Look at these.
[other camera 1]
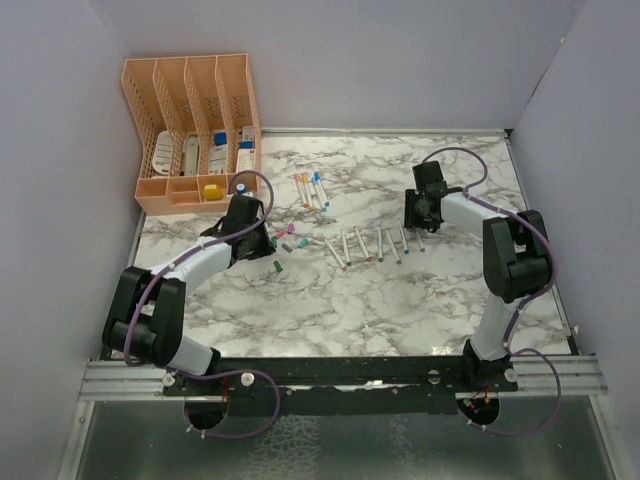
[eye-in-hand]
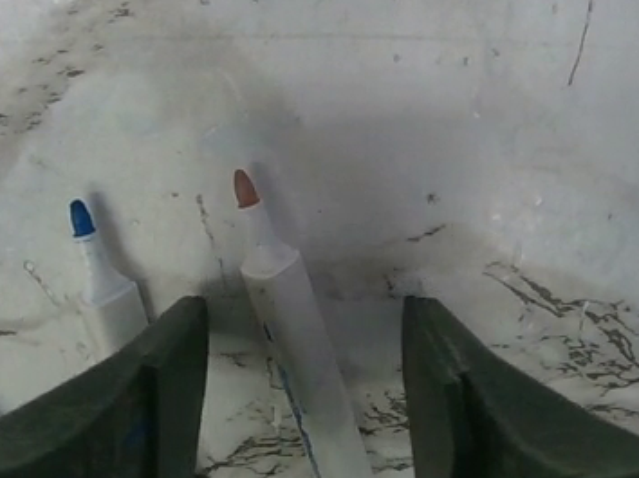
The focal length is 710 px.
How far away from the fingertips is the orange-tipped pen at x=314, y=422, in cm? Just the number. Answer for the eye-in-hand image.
3
